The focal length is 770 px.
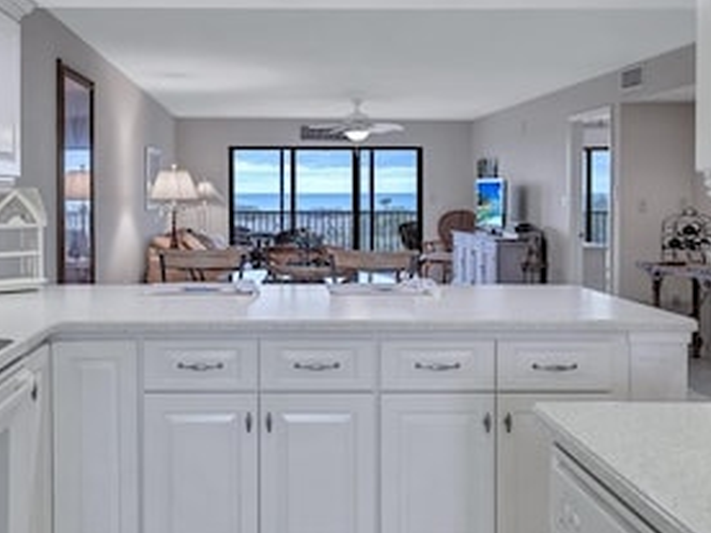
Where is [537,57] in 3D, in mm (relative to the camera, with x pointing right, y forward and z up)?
(1382, 6031, 1635)

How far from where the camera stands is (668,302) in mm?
7245

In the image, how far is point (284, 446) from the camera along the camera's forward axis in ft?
8.33

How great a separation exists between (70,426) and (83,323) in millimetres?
339

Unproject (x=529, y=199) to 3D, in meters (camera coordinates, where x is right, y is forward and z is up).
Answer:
(2.02, 9.39, 0.83)

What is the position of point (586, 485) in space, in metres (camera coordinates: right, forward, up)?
(0.40, 1.48, -0.39)

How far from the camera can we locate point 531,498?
265 centimetres

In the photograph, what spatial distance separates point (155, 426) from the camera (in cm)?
248

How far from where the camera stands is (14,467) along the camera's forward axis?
2.03m

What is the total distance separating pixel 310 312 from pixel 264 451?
480 mm

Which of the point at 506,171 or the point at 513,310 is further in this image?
the point at 506,171

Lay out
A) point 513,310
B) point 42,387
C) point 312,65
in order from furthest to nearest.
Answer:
point 312,65 > point 513,310 > point 42,387

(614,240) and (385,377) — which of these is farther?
(614,240)

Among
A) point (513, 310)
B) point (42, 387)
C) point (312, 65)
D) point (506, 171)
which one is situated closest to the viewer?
point (42, 387)

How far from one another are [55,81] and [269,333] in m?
2.35

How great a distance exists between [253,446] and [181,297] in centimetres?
74

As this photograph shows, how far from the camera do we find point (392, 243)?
12.0 meters

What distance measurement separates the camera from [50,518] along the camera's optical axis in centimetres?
246

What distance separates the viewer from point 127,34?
4.72 meters

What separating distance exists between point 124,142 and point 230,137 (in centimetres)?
483

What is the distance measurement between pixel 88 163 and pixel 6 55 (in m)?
1.93

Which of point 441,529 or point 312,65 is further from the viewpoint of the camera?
point 312,65

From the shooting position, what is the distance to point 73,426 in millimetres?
2446
